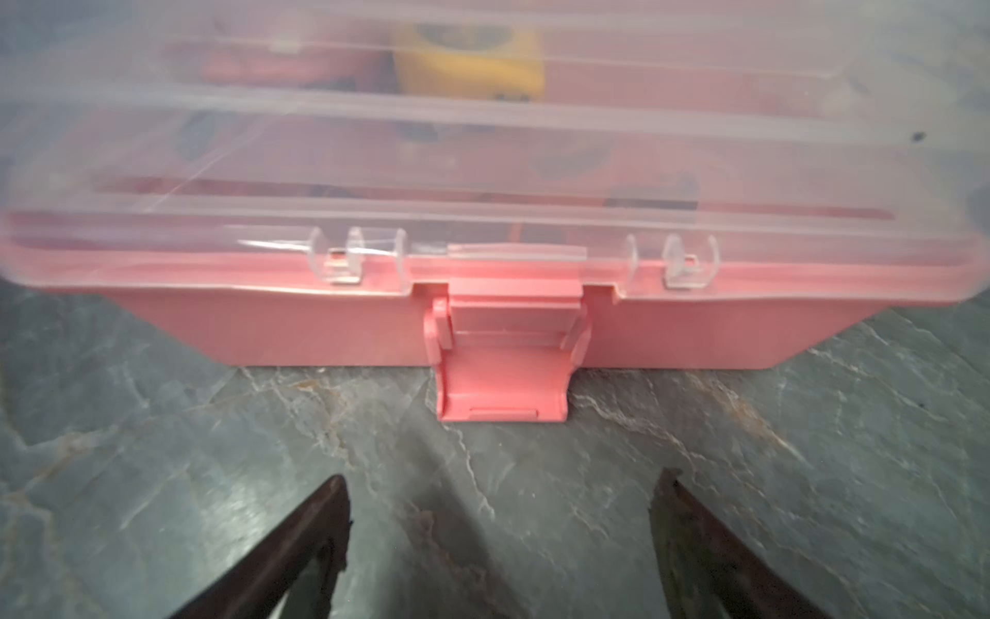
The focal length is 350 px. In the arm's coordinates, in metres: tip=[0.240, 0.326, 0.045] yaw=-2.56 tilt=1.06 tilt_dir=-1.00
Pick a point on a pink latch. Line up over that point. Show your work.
Pink latch: at (507, 331)
Where the gripper would land: (494, 512)
Gap right in the image ≈ 0.002 m
Gap up in the image ≈ 0.034 m
Image right, in the arm's axes = (cos(yaw), sin(yaw)) = (cos(-2.56), sin(-2.56)) = (-0.836, -0.549)
Image up, in the arm's axes = (-sin(yaw), cos(yaw)) = (0.549, -0.836)
Move = gap right × image right + gap up × image up = 0.002 × (-0.836, -0.549) + 0.034 × (0.549, -0.836) = (0.017, -0.030) m
Target = tip + move = (0.240, 0.326) + (0.017, -0.030) = (0.257, 0.296) m
Distance to move = √(0.017² + (-0.030)²) = 0.034 m
Lined up to begin with (within 0.02 m)? 0.034 ≥ 0.02, so no
